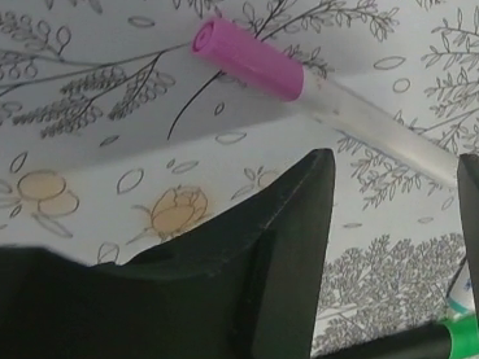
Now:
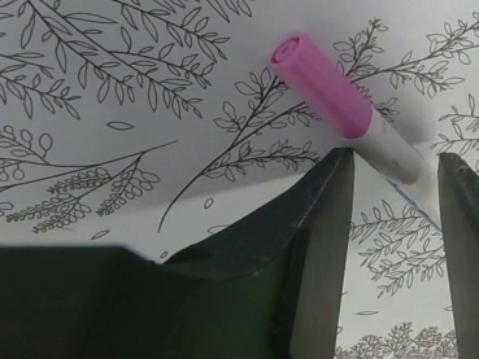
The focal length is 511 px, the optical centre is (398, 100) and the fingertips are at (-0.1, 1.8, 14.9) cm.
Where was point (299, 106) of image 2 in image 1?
[313, 11]
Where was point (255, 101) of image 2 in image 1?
[273, 3]
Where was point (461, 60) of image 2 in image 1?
out of view
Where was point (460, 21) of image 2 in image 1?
out of view
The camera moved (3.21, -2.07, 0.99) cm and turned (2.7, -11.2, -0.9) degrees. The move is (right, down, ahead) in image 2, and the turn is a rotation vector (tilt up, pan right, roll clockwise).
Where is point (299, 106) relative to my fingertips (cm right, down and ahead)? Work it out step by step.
Match in image 1: (313, 11)
Lens distortion: small
With the camera's turn undone = (313, 11) rotated by (-2.7, 11.2, 0.9) degrees = (415, 36)
Disparity in x = 415 - 299 = 116 px
Pixels from centre = 415 - 398 = 17 px
Depth = (focal length * move right - pixels from centre * move ahead) / disparity = (511 * 3.21 - 17 * 0.99) / 116 = (1640.31 - 16.83) / 116 = 1623.48 / 116 = 14.0 cm
Right of the camera = (x - centre x) * depth / focal length = (299 - 398) * 14.0 / 511 = -2.7 cm
Down from the camera = (y - centre y) * depth / focal length = (106 - 100) * 14.0 / 511 = 0.2 cm
From the fingertips = (right, down, depth) - fingertips = (-2.7, 0.2, 14.0) - (-0.1, 1.8, 14.9) = (-2.6, -1.6, -0.9) cm
Between the fingers? maybe
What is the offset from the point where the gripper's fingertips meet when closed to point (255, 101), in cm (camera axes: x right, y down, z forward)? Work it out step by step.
Match in image 1: (273, 3)
Lens distortion: small
With the camera's turn undone = (273, 3) rotated by (-2.7, 11.2, 0.9) degrees = (377, 29)
Disparity in x = 377 - 255 = 122 px
Pixels from centre = 377 - 398 = -21 px
Depth = (focal length * move right - pixels from centre * move ahead) / disparity = (511 * 3.21 - (-21) * 0.99) / 122 = (1640.31 - (-20.79)) / 122 = 1661.1 / 122 = 13.6 cm
Right of the camera = (x - centre x) * depth / focal length = (255 - 398) * 13.6 / 511 = -3.8 cm
Down from the camera = (y - centre y) * depth / focal length = (101 - 100) * 13.6 / 511 = 0.0 cm
From the fingertips = (right, down, depth) - fingertips = (-3.8, 0.0, 13.6) - (-0.1, 1.8, 14.9) = (-3.7, -1.8, -1.3) cm
Between the fingers? no
